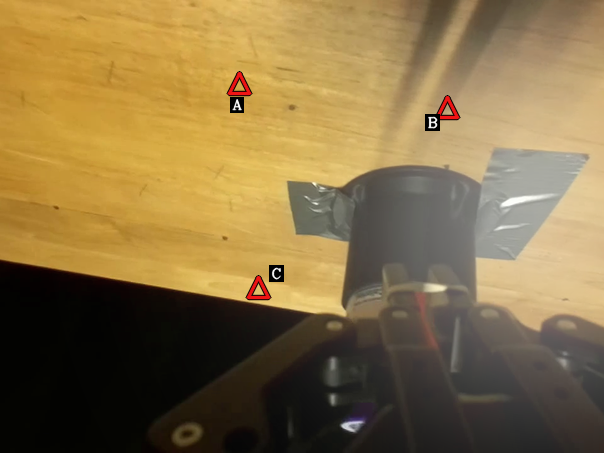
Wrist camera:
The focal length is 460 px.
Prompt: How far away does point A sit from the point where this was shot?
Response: 0.230 m.

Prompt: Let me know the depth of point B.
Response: 0.221 m.

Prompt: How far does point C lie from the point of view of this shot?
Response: 0.461 m.

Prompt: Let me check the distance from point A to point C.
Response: 0.265 m.

